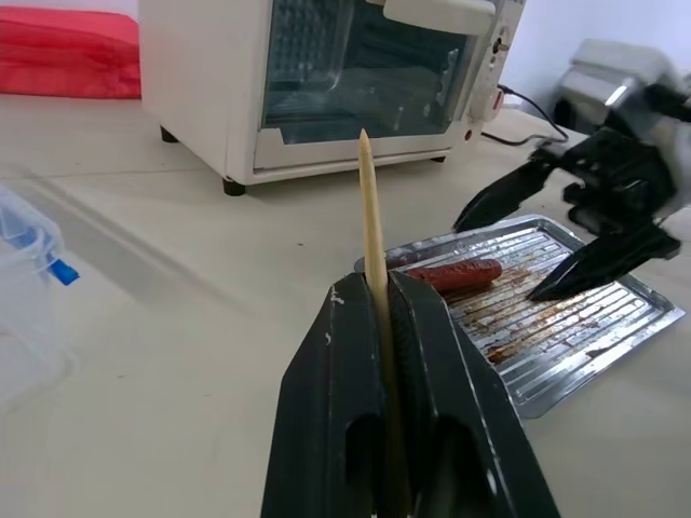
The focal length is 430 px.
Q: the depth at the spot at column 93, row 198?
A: Maybe 30.6 centimetres.
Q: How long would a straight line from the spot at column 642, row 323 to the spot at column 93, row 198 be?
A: The distance is about 40.3 centimetres.
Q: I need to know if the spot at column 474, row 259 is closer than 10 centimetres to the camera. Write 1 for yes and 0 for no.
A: 0
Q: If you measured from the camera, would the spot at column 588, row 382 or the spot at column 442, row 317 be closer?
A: Going with the spot at column 442, row 317.
